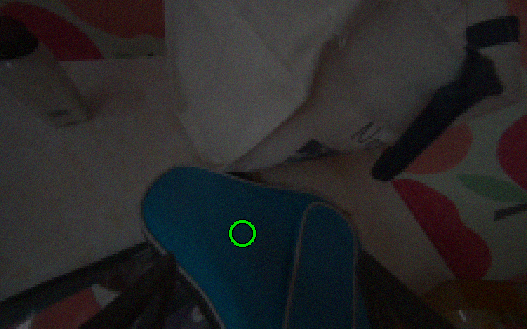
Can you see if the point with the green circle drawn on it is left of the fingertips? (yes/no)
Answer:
Yes.
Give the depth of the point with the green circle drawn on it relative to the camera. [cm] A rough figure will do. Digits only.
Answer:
19
